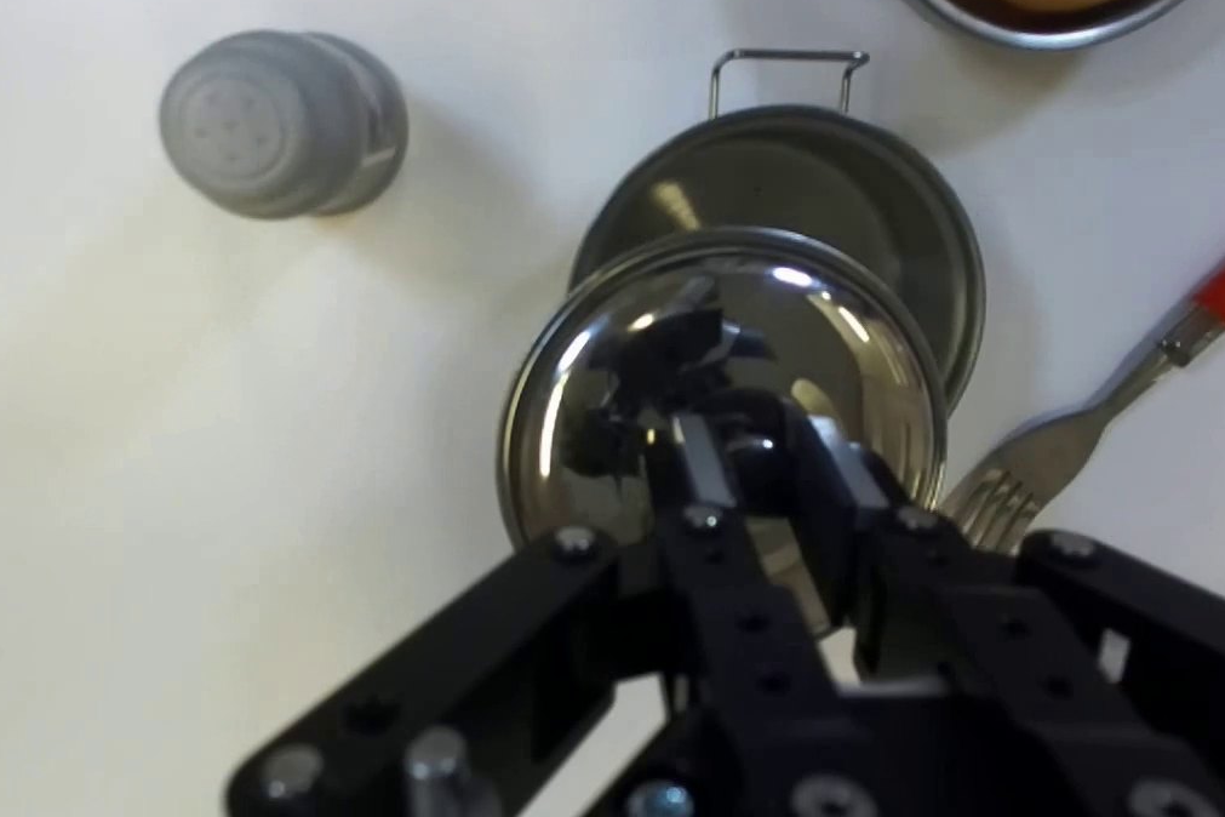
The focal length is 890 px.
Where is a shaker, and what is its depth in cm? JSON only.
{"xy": [284, 125], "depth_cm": 16.4}
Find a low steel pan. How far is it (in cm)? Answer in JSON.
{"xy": [836, 173], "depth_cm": 22.1}
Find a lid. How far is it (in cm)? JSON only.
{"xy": [754, 308], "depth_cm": 18.5}
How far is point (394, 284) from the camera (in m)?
0.242
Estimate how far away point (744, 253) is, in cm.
18.3
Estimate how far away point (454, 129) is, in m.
0.232
